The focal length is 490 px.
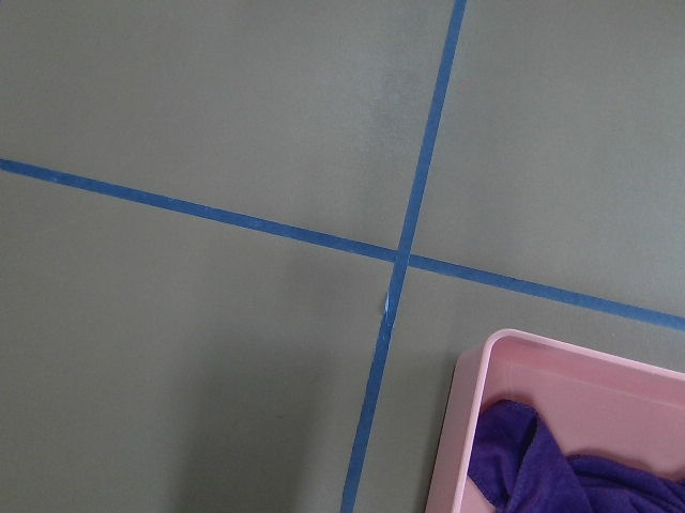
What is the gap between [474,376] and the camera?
0.285 m

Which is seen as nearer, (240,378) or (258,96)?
(240,378)

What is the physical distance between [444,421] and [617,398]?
0.130 meters

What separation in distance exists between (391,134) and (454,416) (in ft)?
0.743

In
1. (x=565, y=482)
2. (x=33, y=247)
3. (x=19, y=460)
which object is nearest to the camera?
(x=565, y=482)

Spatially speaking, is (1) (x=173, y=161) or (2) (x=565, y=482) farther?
(1) (x=173, y=161)

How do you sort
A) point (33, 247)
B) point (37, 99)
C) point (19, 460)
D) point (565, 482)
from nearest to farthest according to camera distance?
point (565, 482) → point (19, 460) → point (33, 247) → point (37, 99)

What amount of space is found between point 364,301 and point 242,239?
0.356 feet

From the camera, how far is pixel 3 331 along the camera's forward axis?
377 millimetres

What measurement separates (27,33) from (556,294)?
1.631 feet

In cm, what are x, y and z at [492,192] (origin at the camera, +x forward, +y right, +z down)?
(40.2, 12.1, -5.0)

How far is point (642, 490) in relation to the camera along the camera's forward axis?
0.341 m

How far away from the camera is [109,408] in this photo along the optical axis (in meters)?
0.365

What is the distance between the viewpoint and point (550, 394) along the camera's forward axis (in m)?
0.366

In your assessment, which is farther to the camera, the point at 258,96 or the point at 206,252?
the point at 258,96

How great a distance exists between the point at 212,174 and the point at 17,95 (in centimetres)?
18.3

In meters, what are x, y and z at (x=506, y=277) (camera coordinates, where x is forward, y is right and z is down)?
(0.388, 0.128, 0.018)

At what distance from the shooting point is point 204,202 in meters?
0.399

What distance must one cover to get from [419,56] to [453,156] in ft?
0.314

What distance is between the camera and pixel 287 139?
16.16 inches

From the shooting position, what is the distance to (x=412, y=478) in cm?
35.8

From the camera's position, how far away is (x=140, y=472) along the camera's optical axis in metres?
0.356

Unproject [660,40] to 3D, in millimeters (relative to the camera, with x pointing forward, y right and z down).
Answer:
(431, 277, -188)
